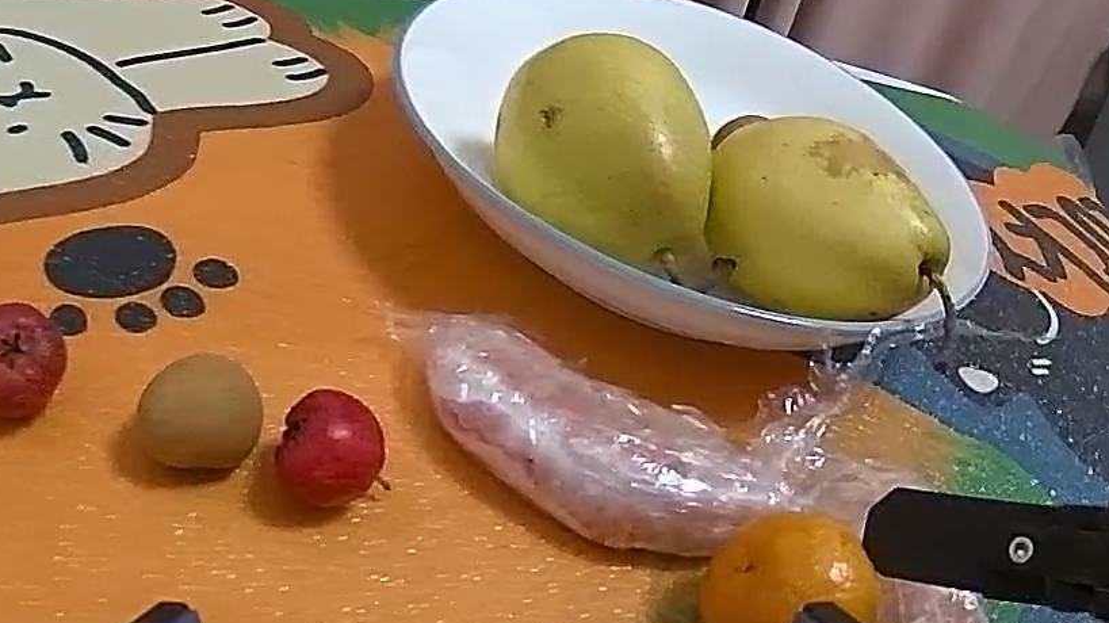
> Does the small tan round fruit at (198, 417) come in wider than 6 cm? Answer yes or no.
No
> To bring the white bowl at (461, 50) to the small tan round fruit at (198, 417), should the robot move it toward the left or the right side of the image?
left
> Relative to the photo, should the small orange at (784, 564) be pushed down or up so it arrives at the white bowl at (461, 50)?
up
> Taking the white bowl at (461, 50) as the reference, is the small orange at (784, 564) farther or closer from the camera's point of view?
closer
> Benchmarked against the white bowl at (461, 50), is the small tan round fruit at (198, 417) farther or closer from the viewer's standpoint?
closer
